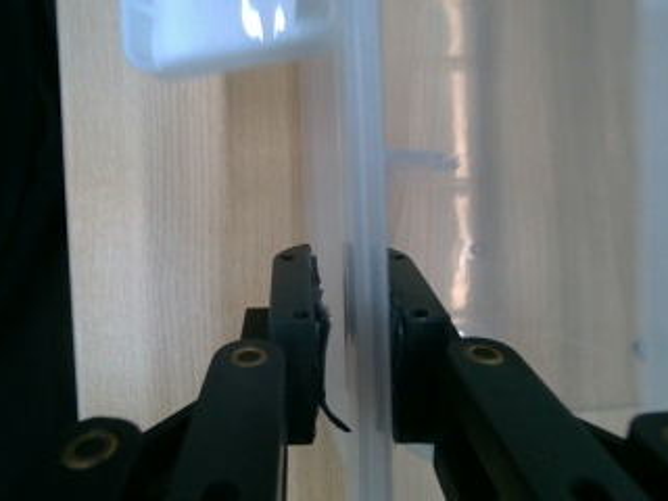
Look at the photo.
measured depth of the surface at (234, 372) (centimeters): 6.4
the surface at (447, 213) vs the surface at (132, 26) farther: surface at (447, 213)
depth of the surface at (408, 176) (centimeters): 18.1
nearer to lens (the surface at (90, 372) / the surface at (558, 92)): surface at (90, 372)
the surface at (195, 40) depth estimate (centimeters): 9.5
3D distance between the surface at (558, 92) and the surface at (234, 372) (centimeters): 18.6
